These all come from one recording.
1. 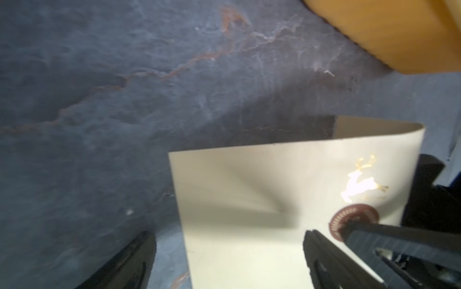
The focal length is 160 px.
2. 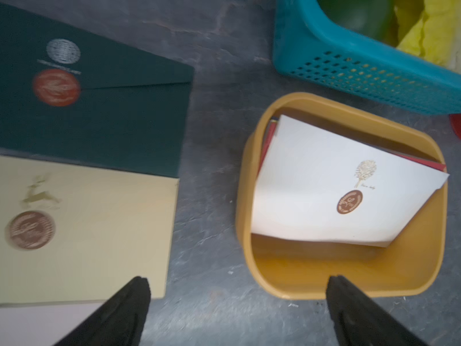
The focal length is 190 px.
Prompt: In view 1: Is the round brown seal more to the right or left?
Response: right

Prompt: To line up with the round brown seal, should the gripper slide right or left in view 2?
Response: left

